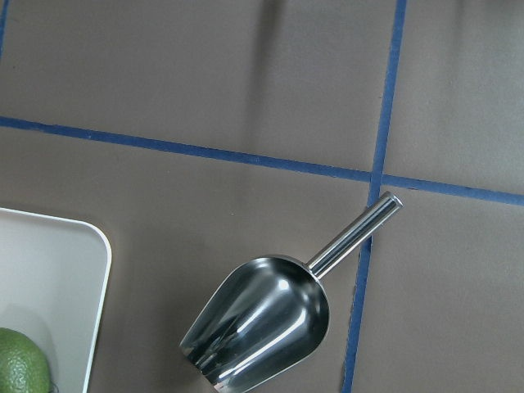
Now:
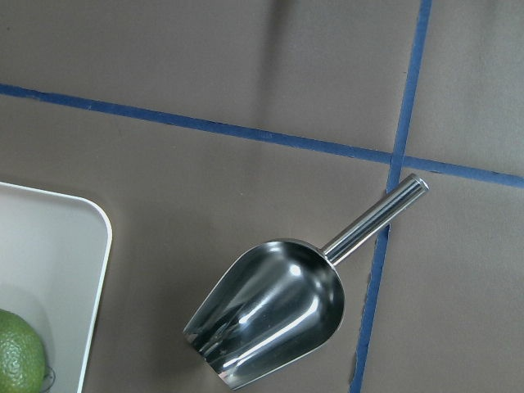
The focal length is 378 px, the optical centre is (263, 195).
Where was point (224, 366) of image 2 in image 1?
[220, 377]
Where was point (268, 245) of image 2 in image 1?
[256, 261]
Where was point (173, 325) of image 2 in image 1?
[170, 340]
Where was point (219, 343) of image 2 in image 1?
[213, 356]
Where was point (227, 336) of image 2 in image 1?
[221, 349]
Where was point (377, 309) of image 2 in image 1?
[362, 320]
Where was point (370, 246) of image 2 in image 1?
[353, 260]
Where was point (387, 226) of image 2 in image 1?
[369, 240]
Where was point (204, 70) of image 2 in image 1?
[195, 101]
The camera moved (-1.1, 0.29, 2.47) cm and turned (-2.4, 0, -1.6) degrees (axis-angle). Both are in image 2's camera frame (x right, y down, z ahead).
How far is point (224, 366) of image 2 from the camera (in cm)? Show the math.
In image 1: (220, 377)
Lens distortion: small
Corrected for the turn = (220, 377) rotated by (2.4, 0, 1.6) degrees = (216, 357)
Disparity in y = 357 − 366 = -9 px, too small to triangulate
Depth by eye ≈ 32.6 cm
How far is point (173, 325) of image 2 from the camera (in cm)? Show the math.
In image 1: (170, 340)
Lens distortion: small
Corrected for the turn = (170, 340) rotated by (2.4, 0, 1.6) degrees = (168, 320)
Disparity in x = 168 − 173 = -5 px, too small to triangulate
Depth by eye ≈ 34.9 cm
